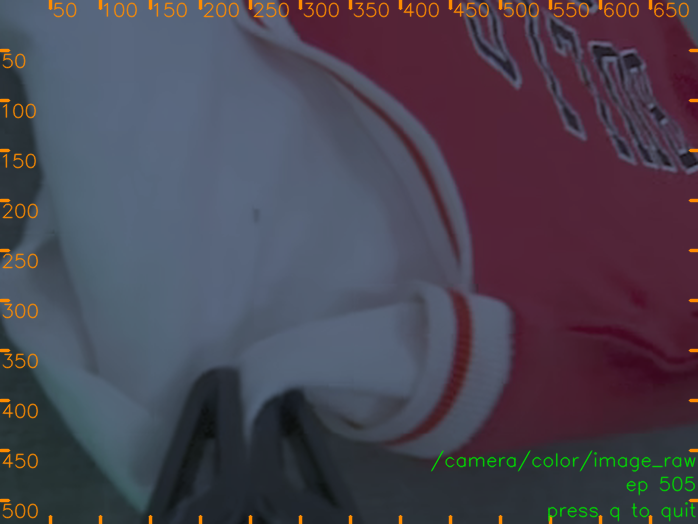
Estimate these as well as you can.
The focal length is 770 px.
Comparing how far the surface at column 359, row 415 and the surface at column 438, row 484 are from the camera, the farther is the surface at column 438, row 484.
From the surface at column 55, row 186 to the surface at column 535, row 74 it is 0.186 metres.
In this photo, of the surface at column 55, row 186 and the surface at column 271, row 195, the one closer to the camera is the surface at column 55, row 186.
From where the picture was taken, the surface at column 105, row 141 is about 0.109 metres away.
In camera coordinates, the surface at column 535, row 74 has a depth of 0.255 metres.
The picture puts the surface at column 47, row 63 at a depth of 0.110 metres.
